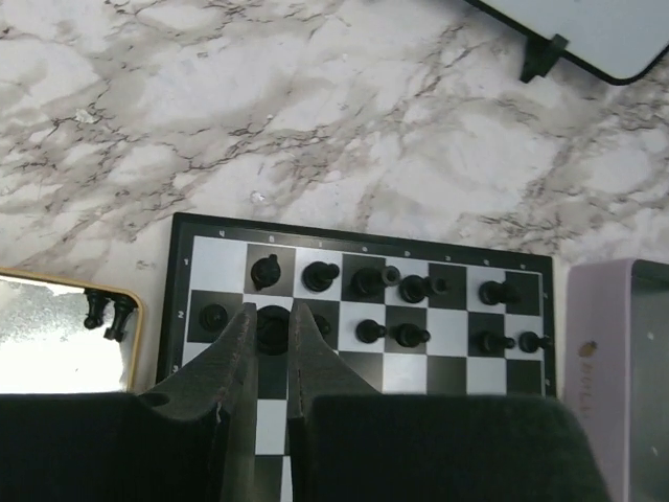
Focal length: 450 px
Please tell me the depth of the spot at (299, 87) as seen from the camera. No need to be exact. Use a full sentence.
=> The scene depth at the spot at (299, 87) is 330 millimetres.
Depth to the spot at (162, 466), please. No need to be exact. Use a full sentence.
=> The scene depth at the spot at (162, 466) is 40 millimetres.
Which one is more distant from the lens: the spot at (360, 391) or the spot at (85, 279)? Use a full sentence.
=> For the spot at (360, 391) versus the spot at (85, 279), the deeper object is the spot at (85, 279).
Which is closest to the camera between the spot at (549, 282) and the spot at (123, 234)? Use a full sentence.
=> Of the spot at (549, 282) and the spot at (123, 234), nearest the camera position is the spot at (123, 234).
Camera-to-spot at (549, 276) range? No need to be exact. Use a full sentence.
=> The distance between the camera and the spot at (549, 276) comes out to 355 millimetres.
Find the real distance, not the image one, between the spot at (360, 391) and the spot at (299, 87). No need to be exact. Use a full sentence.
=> Taking depth into account, the spot at (360, 391) and the spot at (299, 87) are 290 millimetres apart.
